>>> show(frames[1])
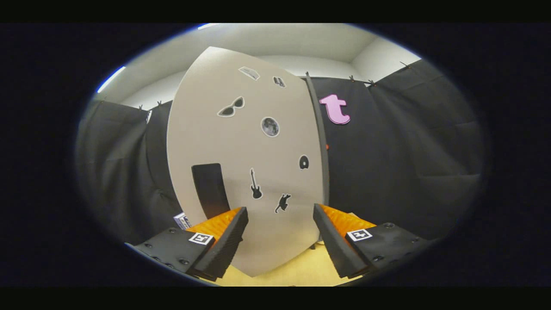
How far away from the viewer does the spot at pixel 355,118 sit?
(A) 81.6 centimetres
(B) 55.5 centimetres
A
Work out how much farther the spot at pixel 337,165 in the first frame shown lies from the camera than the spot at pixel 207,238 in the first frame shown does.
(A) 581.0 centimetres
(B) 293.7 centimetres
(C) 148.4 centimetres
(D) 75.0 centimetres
D
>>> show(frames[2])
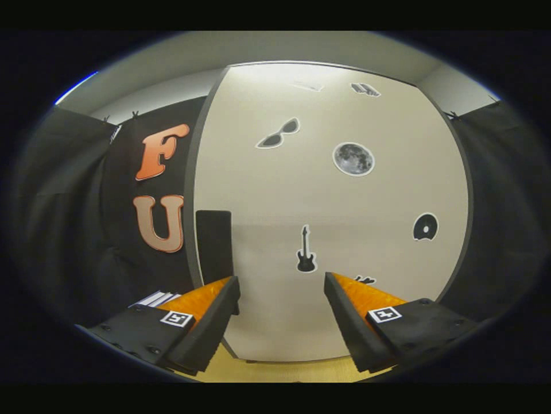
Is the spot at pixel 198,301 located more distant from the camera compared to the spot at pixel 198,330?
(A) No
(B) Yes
B
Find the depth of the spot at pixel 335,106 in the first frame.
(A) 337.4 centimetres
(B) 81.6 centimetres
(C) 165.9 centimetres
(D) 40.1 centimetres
B
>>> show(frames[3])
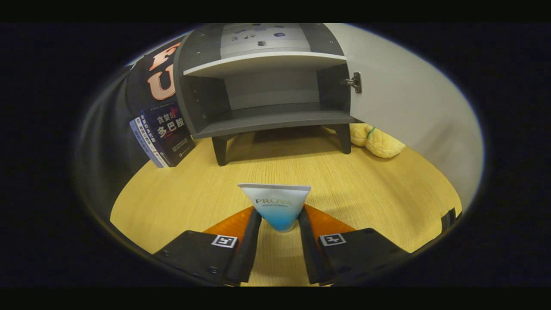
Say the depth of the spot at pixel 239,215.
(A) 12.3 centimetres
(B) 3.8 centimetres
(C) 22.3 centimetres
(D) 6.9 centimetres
A
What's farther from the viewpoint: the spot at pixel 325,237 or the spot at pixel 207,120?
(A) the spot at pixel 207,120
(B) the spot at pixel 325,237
A
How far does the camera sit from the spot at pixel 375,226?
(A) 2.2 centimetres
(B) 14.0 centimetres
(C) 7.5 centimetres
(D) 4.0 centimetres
B
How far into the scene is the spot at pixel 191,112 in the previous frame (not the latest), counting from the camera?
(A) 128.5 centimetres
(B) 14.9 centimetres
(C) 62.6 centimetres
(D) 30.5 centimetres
C
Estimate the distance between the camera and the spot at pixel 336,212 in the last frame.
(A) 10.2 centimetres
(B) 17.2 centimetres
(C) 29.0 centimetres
B
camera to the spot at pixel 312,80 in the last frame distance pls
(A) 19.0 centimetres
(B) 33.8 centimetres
B
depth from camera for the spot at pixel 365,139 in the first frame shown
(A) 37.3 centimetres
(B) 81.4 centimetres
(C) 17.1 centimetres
B
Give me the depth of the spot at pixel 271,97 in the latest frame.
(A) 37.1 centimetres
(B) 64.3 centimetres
A
